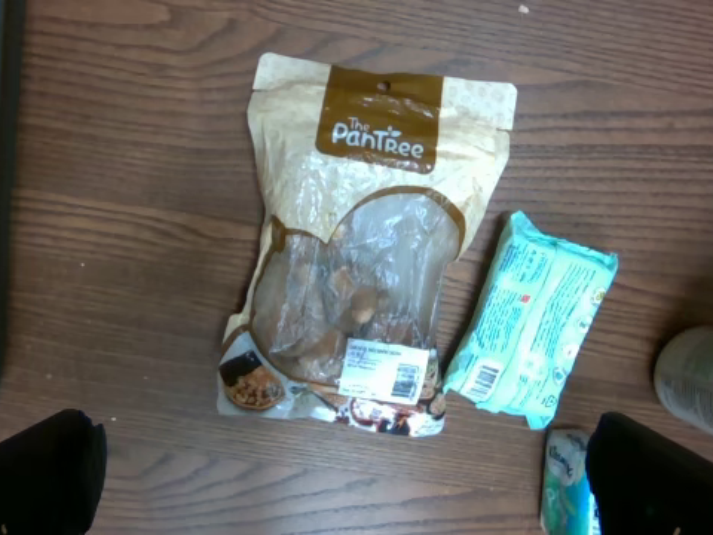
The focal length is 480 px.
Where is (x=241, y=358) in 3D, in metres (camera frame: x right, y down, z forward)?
(-0.071, 0.056, 0.293)

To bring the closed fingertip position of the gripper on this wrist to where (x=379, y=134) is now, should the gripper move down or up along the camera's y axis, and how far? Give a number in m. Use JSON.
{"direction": "up", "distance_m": 0.111}

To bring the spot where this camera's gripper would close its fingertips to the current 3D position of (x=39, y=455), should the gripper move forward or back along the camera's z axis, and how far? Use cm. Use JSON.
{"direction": "back", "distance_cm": 2.1}

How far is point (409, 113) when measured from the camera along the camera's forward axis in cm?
28.9

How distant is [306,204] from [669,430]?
11.86 inches

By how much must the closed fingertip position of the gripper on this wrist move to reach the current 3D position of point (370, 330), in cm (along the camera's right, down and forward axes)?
(1.4, 0.3, 19.3)

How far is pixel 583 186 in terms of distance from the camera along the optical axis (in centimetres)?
32.4

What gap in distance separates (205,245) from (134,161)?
0.228ft

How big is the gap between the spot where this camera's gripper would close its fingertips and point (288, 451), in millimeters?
255

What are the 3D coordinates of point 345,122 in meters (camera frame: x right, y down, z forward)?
(-0.007, -0.084, 0.281)

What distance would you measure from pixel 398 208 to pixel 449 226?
33 millimetres

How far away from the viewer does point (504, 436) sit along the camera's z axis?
341 mm

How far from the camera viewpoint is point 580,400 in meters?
0.34

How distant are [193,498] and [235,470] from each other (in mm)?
36

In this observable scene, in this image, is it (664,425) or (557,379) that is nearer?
(557,379)

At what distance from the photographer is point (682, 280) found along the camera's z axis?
33.8 cm

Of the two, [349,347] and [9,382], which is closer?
[349,347]

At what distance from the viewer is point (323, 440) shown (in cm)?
33.0

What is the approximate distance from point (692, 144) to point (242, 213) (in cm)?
29.9

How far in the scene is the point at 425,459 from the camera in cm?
33.8

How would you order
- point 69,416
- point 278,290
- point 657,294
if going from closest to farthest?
1. point 69,416
2. point 278,290
3. point 657,294

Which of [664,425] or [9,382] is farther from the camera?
[664,425]

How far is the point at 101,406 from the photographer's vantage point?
31.5 cm

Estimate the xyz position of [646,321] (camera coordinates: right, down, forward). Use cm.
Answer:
(19.8, 3.7, 33.9)

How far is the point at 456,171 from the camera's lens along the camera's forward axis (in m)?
0.29

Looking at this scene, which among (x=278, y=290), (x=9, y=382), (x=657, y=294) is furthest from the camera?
(x=657, y=294)

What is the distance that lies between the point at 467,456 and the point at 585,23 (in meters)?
0.30
